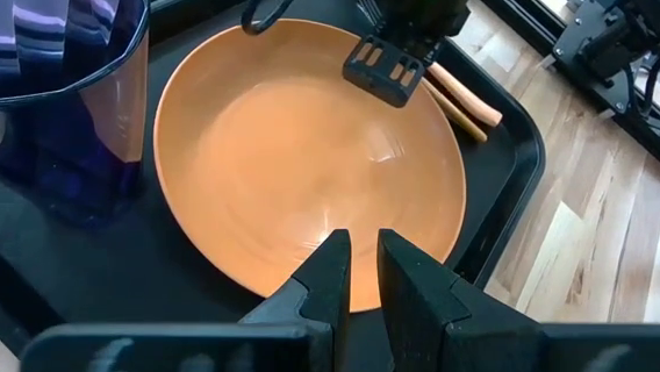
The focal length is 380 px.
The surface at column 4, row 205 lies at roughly 23.1cm from the camera.
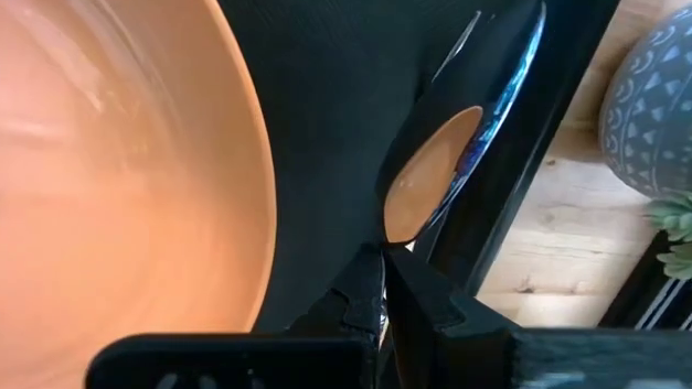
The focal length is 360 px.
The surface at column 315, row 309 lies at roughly 6.5cm from the camera.
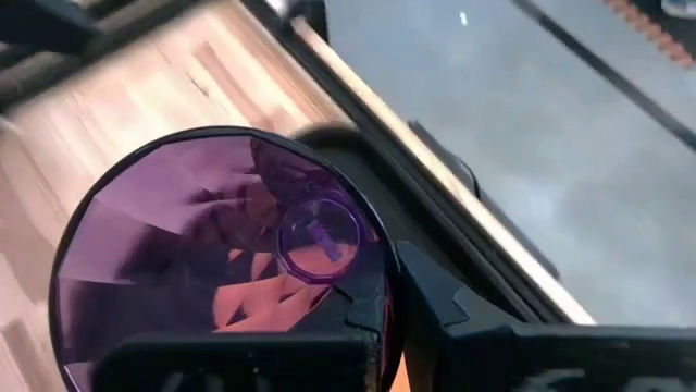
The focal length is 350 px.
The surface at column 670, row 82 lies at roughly 147.2cm from the camera.
